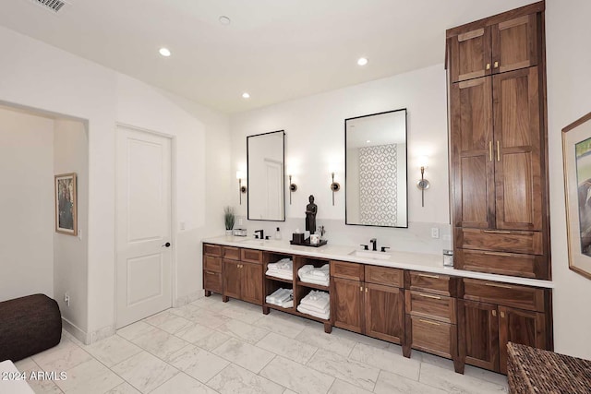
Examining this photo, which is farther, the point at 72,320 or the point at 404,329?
the point at 72,320

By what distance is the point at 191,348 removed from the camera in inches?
103

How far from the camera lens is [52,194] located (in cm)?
335

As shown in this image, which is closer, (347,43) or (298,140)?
(347,43)

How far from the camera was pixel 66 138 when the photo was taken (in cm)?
313

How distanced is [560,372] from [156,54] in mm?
3798

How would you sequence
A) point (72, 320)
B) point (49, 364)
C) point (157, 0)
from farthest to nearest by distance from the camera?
point (72, 320), point (49, 364), point (157, 0)

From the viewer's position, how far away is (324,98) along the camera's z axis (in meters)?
3.61

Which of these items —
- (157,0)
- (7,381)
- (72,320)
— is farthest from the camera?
(72,320)

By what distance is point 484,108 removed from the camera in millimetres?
2160

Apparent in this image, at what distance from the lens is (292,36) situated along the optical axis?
238 cm

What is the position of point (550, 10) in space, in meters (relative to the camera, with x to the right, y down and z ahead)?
(1.88, -1.38, 1.83)

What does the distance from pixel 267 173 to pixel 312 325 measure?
2334 millimetres

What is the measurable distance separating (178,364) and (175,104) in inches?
130

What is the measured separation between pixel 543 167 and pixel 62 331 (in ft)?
16.9

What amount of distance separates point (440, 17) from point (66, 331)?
5.14 metres

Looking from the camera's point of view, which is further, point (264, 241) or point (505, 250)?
point (264, 241)

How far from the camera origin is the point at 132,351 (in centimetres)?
257

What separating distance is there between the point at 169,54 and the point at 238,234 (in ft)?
9.02

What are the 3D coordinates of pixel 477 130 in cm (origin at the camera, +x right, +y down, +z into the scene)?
(161, -59, 219)

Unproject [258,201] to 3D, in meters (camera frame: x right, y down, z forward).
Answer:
(-0.63, 0.08, 4.19)

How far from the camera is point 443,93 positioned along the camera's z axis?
284 cm

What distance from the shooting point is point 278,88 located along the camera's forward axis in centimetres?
347
